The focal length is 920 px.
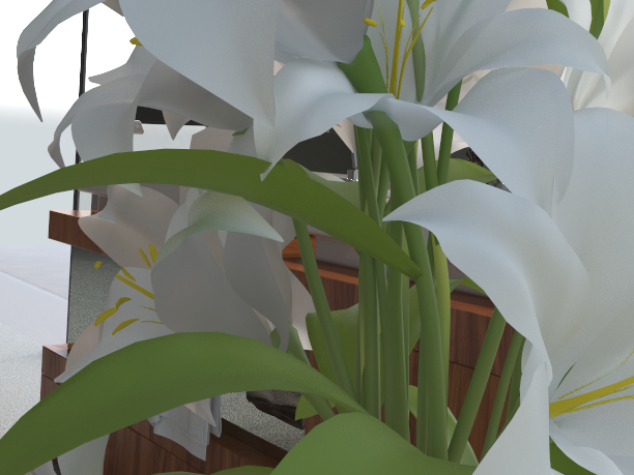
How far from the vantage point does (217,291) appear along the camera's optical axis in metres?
0.42

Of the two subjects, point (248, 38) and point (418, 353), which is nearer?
point (248, 38)

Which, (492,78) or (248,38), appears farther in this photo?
(492,78)

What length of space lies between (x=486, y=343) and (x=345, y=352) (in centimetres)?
15

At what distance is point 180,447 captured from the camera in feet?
6.96

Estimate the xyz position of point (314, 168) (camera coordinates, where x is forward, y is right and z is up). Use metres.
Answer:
(2.50, -0.01, 0.19)

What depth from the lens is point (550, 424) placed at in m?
0.36

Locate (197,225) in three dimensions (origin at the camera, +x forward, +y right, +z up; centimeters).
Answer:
(36, -5, 1)

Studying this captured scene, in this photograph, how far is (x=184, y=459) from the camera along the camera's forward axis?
6.91 feet

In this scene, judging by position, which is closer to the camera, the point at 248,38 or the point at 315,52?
the point at 248,38

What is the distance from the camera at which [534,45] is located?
358 millimetres

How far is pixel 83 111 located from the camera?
1.35ft

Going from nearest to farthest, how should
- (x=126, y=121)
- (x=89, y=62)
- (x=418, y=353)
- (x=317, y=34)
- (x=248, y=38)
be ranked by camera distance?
(x=248, y=38)
(x=317, y=34)
(x=126, y=121)
(x=418, y=353)
(x=89, y=62)

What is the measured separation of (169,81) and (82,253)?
2384 millimetres

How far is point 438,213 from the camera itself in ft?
0.99

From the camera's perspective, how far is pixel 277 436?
190cm

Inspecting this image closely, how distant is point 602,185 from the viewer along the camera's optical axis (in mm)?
352

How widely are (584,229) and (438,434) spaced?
4.7 inches

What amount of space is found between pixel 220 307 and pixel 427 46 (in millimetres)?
149

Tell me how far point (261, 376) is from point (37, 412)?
0.08m

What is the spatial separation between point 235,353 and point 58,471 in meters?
2.48

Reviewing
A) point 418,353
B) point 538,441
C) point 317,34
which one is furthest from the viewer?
point 418,353

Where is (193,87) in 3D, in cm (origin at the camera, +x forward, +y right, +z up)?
(42, -6, 7)
